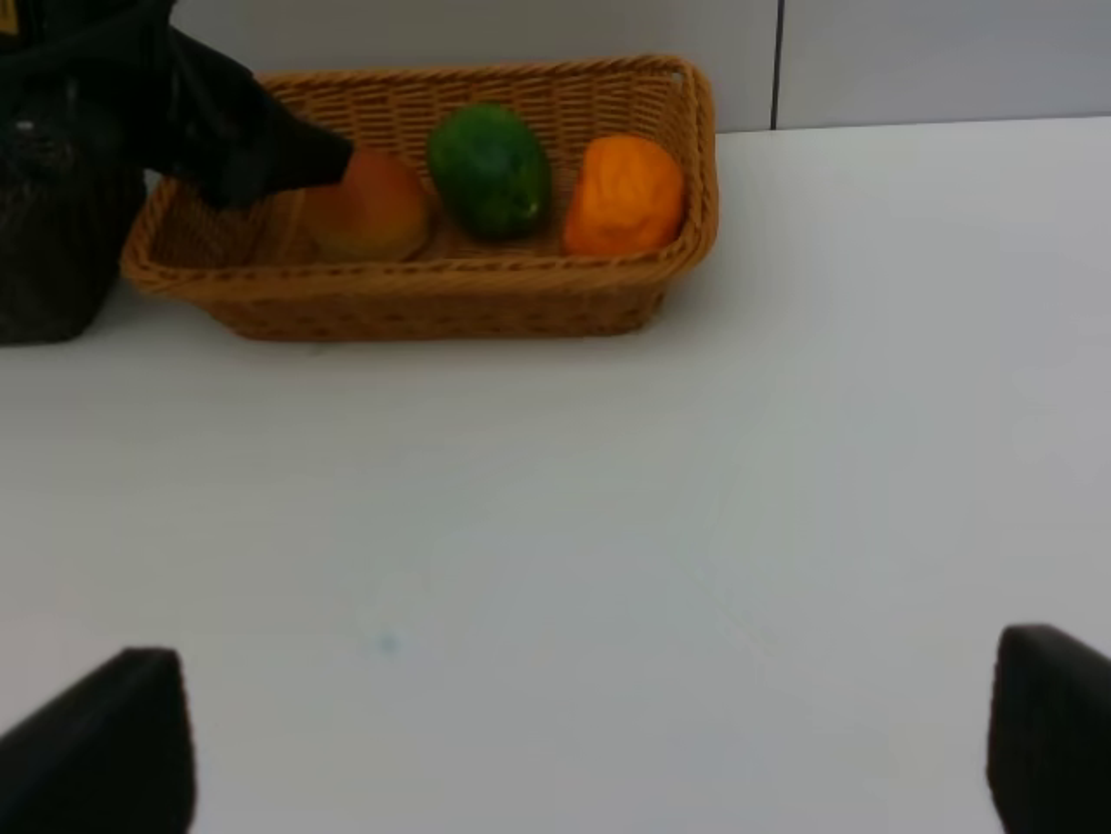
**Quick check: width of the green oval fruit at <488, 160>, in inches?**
2.6 inches

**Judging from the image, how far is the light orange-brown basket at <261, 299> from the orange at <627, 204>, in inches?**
7.6 inches

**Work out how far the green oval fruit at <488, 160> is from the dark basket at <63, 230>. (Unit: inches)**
9.0 inches

